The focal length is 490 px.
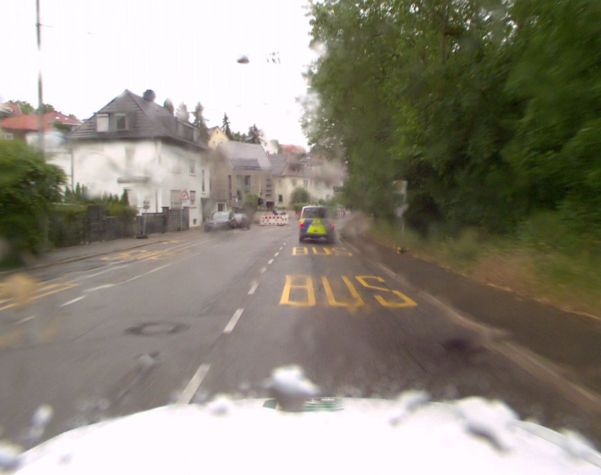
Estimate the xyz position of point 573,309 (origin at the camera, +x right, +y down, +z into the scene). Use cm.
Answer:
(380, 98, 685)

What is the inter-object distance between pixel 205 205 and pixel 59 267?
3514 cm

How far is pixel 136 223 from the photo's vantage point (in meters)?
29.0

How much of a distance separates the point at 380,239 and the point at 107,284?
597 inches

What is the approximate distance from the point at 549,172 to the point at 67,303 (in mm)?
10686

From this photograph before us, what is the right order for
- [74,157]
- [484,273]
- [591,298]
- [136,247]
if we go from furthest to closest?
[74,157]
[136,247]
[484,273]
[591,298]

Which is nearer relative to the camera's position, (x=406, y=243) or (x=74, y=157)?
(x=406, y=243)

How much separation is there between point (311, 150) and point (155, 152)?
1304cm

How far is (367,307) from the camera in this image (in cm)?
799

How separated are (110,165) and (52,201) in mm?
22504

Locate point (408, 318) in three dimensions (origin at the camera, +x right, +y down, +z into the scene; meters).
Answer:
(1.60, 1.18, 7.29)

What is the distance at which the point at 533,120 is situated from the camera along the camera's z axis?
9.26 metres

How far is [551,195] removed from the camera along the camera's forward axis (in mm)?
12186

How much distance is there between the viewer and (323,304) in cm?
828

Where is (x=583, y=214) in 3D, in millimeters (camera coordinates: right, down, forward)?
(5160, -429, 8896)

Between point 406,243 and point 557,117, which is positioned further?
point 406,243

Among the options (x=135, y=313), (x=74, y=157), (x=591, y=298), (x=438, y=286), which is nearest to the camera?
(x=591, y=298)

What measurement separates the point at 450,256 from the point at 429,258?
6.01 feet

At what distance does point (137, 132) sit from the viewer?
125 feet

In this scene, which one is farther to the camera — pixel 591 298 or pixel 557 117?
pixel 557 117

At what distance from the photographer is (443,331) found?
647 centimetres

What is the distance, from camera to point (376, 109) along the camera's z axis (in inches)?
1040

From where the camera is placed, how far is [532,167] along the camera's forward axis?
9.82m
